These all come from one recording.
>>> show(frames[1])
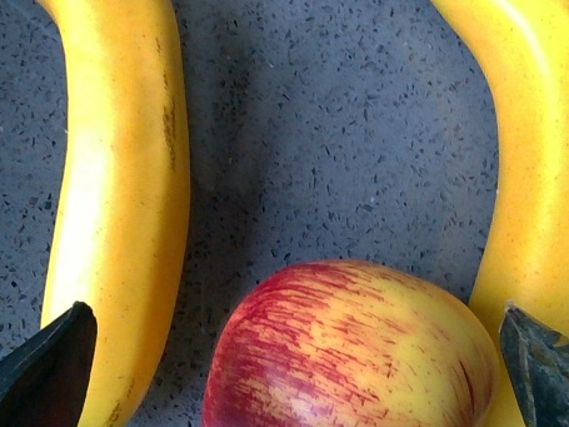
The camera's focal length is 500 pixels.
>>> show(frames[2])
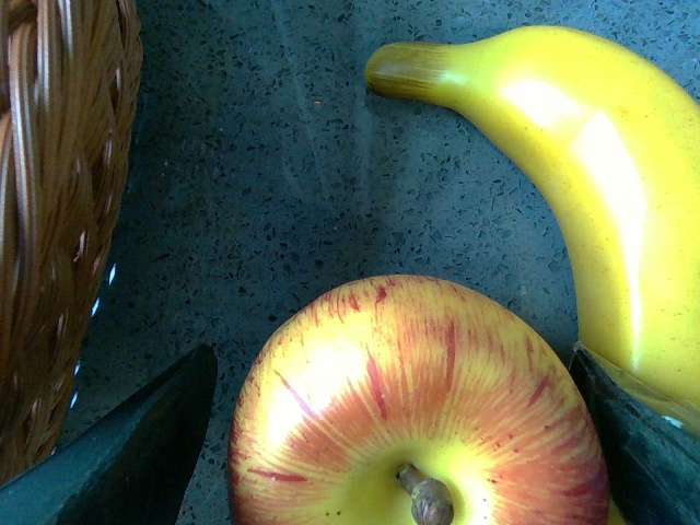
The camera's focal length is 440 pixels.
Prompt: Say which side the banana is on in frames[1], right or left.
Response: Left.

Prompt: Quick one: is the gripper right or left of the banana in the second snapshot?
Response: Left.

